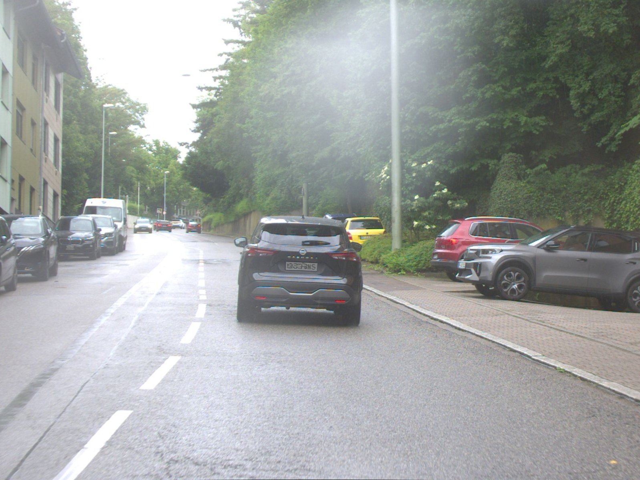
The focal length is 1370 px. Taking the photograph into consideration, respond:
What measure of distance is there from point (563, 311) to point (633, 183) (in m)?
14.8

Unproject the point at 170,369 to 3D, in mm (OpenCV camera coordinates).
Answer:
(-1500, 1289, 13719)

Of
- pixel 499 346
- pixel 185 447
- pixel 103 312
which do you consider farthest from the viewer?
pixel 103 312

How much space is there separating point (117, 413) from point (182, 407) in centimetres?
59

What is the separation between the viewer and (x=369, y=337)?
1836 centimetres

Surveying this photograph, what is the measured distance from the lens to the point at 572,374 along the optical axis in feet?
46.7

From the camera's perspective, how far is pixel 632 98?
36.9 m

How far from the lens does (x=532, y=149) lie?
39.7 m

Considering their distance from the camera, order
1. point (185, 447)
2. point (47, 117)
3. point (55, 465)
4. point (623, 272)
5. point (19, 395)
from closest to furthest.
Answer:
point (55, 465) → point (185, 447) → point (19, 395) → point (623, 272) → point (47, 117)

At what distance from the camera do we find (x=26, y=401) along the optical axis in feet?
36.5

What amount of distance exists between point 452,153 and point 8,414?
96.2 feet

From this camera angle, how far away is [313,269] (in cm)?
1916

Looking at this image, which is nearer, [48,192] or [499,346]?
[499,346]

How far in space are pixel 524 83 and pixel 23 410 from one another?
98.6ft

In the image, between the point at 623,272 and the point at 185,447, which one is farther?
the point at 623,272

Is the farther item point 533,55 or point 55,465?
point 533,55

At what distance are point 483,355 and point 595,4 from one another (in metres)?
22.1

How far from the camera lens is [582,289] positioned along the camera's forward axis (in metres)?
27.0

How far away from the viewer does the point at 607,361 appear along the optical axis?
15.2 metres

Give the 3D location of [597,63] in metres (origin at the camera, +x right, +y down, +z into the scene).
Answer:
(7.49, -4.74, 37.01)

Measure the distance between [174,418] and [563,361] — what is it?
20.6ft

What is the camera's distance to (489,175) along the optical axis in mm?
40685

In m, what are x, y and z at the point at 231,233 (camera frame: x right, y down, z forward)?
(-1.23, -0.10, 19.04)
